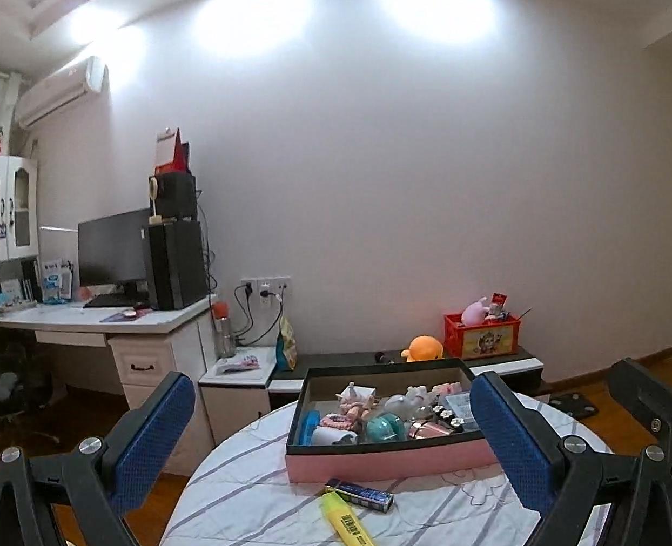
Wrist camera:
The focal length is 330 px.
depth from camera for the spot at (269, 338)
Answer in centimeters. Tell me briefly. Along the camera's viewing axis, the spot at (269, 338) is 156 cm out.
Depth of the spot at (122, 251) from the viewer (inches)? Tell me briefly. The estimated depth of the spot at (122, 251) from the camera is 55 in.
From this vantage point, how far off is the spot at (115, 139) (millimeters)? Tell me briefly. Looking through the camera, the spot at (115, 139) is about 1496 mm away.
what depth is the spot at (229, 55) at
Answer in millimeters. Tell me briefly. The distance from the camera to the spot at (229, 55) is 1422 mm.
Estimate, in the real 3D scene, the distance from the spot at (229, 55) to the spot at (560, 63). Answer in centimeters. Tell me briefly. The distance separating the spot at (229, 55) and the spot at (560, 63) is roughly 191 cm.
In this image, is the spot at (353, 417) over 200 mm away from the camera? Yes
